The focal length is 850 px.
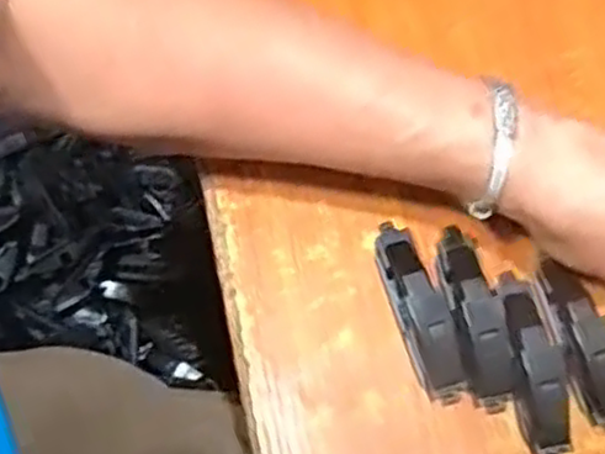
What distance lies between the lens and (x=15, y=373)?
18.97 inches

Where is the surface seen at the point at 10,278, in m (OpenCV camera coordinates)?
(-0.247, 0.043, 0.715)

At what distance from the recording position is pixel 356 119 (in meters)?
0.320

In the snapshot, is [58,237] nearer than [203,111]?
No

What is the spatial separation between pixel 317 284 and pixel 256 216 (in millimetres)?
42

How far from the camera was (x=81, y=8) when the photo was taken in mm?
293

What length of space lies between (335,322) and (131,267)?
408 millimetres

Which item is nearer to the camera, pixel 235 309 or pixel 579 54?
pixel 235 309

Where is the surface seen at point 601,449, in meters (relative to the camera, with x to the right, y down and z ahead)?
(0.130, 0.096, 0.368)

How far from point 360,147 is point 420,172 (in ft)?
0.086

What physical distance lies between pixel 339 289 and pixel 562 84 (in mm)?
156

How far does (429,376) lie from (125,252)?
17.27 inches

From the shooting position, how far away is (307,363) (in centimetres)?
37.0

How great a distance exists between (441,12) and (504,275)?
142 mm

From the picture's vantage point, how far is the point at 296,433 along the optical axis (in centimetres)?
36.0

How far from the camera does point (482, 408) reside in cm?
37.1

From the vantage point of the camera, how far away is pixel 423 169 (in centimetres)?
33.2

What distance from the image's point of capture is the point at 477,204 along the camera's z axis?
337 mm

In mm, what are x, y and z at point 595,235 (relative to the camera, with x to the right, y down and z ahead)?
(115, 3, 334)

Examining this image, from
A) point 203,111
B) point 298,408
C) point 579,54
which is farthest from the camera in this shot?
point 579,54

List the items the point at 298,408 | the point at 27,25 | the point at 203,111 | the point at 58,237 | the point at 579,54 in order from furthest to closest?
the point at 58,237 → the point at 579,54 → the point at 298,408 → the point at 203,111 → the point at 27,25

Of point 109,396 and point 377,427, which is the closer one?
point 377,427

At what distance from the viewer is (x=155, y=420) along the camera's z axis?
0.441 meters
